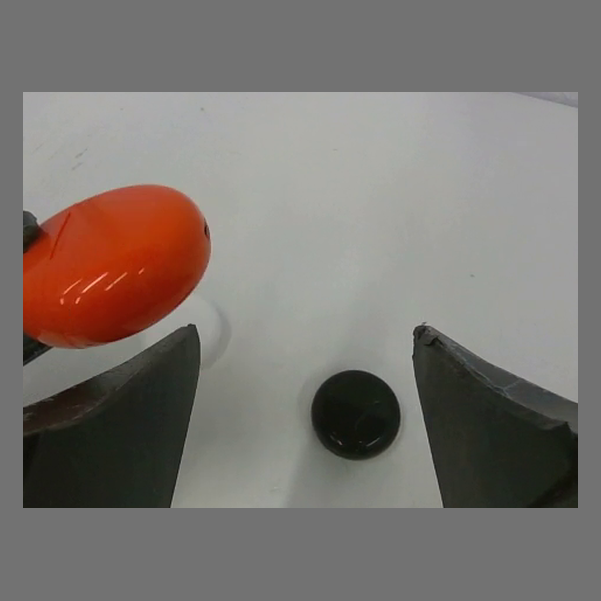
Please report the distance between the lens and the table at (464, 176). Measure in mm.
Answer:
371 millimeters
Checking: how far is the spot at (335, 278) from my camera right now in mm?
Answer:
314 millimeters
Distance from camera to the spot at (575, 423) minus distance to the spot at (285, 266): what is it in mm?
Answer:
-247 millimeters
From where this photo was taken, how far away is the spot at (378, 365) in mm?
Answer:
281 millimeters
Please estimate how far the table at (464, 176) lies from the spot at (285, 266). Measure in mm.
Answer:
175 millimeters
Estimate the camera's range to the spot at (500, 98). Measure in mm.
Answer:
432 millimeters
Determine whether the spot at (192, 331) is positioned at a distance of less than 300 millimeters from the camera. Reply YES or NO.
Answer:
YES
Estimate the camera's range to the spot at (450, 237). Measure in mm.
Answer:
336 millimeters
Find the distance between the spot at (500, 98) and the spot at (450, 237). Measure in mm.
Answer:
198 millimeters
